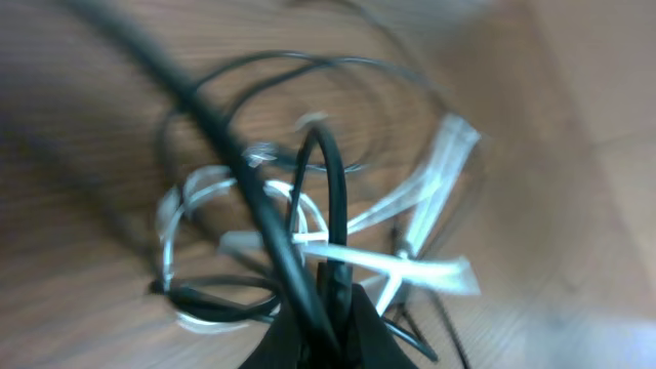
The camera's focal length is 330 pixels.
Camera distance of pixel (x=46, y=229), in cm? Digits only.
16
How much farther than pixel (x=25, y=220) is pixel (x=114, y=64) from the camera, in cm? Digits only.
4
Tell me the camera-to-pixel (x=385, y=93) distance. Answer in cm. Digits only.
35
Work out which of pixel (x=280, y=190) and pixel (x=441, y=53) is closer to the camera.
pixel (x=280, y=190)
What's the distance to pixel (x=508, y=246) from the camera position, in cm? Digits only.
41
